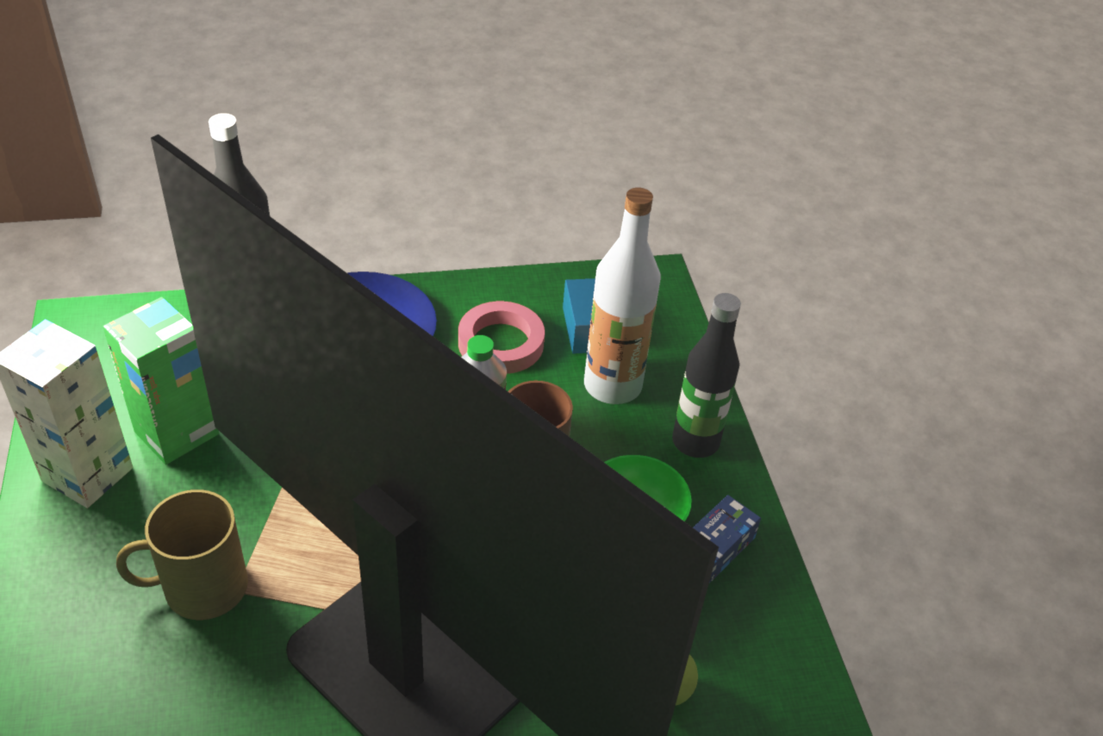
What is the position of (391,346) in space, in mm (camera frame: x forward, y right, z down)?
(856, -118, -16)

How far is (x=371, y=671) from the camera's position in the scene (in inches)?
46.29

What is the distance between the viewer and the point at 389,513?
38.68 inches

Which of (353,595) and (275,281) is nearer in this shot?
(275,281)

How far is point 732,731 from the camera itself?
116.6 centimetres

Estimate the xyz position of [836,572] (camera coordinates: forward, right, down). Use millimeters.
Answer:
(2321, 572, 411)

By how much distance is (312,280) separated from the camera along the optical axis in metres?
0.893

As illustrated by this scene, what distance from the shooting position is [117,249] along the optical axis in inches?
113.27

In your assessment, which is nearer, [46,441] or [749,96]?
[46,441]

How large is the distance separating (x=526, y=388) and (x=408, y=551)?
37.5cm

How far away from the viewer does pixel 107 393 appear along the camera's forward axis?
1.260 meters

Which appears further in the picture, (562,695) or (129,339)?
(129,339)

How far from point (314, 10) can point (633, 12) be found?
3.447 feet

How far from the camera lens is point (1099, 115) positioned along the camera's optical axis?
3.591 meters

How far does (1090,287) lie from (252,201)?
7.807 feet

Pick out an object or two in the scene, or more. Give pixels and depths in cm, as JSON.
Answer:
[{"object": "bottle", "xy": [708, 383], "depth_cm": 132.5}, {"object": "mug", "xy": [189, 535], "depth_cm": 124.3}]

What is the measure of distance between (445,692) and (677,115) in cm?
257.5

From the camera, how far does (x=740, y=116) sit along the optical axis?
3464 mm
